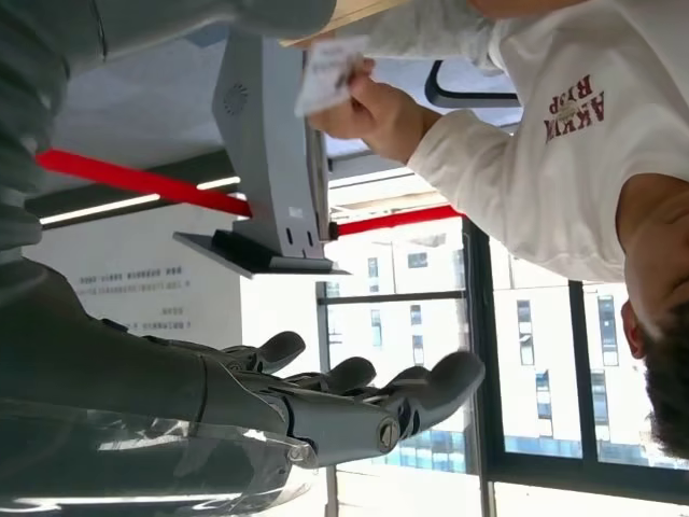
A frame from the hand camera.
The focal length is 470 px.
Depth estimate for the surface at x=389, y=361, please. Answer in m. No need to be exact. About 3.61 m
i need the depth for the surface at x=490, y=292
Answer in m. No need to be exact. About 3.24 m
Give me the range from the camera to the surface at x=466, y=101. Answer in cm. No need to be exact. About 100 cm
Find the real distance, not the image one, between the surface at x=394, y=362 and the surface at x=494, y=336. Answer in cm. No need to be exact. About 81 cm
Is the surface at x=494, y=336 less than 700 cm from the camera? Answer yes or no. Yes
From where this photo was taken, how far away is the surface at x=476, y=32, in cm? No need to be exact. About 88 cm
